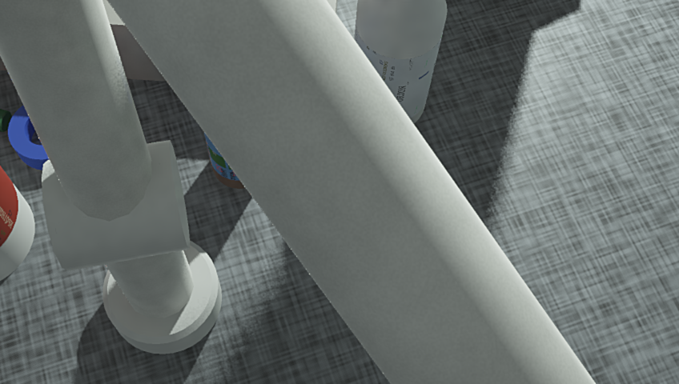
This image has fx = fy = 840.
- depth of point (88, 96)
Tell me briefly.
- About 358 millimeters.
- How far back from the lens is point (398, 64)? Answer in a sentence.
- Point (398, 64) sits about 594 millimeters away.
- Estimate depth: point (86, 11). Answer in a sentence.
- It's 332 millimeters away.
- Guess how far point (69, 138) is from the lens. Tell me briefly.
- 375 millimeters, roughly.
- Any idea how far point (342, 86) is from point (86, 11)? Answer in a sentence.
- They're about 168 millimeters apart.
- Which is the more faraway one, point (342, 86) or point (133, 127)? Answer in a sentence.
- Point (133, 127), it's more distant.
